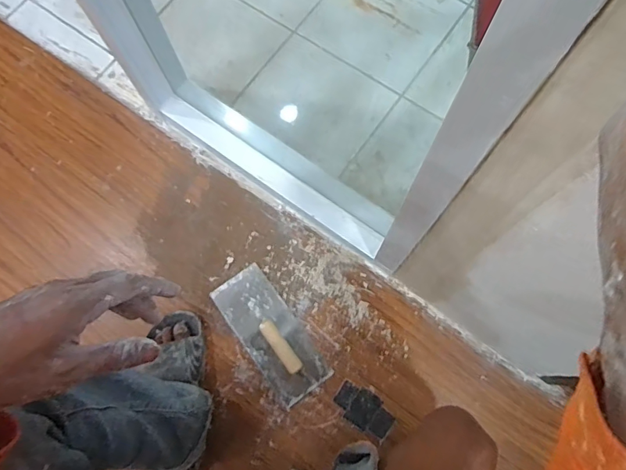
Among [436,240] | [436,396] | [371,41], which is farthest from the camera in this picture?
[371,41]

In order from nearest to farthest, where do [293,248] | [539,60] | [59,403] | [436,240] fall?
[539,60] → [59,403] → [436,240] → [293,248]

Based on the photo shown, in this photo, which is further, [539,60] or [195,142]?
[195,142]

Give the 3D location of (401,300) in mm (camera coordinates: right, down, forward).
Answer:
(175, 130, 904)

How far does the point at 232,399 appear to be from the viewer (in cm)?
85.4

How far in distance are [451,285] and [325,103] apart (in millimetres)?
528

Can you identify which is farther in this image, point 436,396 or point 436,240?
point 436,396

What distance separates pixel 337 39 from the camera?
1069 millimetres

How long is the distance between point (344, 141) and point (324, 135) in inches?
1.79

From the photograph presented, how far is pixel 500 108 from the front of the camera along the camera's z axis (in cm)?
32.3

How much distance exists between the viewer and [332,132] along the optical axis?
101.1 cm

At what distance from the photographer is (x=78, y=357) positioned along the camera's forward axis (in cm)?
31.6

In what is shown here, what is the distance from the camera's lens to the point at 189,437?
740 millimetres

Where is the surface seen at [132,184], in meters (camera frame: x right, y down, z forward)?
(-0.390, -0.110, 0.987)

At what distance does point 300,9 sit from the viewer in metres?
1.103

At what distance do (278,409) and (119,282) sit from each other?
0.584m

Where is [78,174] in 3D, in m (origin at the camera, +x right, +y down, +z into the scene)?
(-0.510, -0.131, 0.993)

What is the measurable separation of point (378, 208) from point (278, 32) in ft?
1.638

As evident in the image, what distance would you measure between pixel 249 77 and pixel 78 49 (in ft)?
1.373

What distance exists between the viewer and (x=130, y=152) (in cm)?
100.9

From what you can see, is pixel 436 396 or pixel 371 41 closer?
pixel 436 396

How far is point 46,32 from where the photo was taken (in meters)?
1.108

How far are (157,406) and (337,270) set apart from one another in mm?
416
